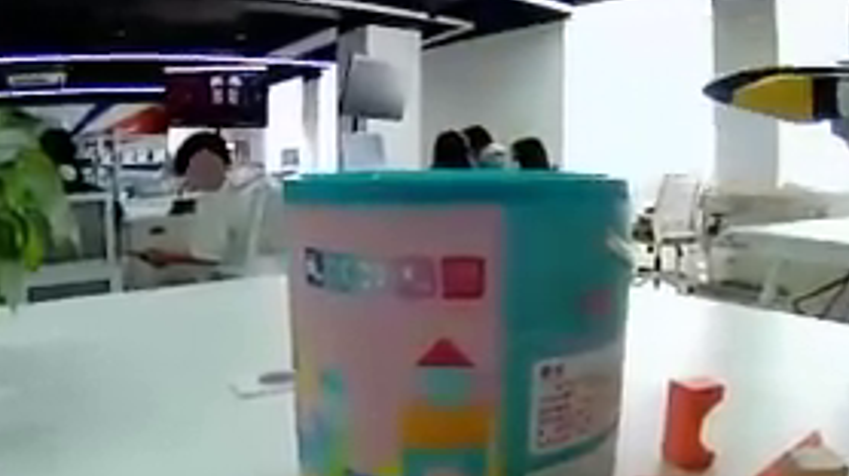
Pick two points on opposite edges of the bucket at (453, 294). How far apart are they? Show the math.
Actual size: about 16.9 cm
Opposite edges: (297, 372), (621, 372)
Apparent size = 621 - 297 = 324 px
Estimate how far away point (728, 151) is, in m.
4.752
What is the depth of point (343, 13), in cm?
610.6
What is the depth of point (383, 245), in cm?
28.9
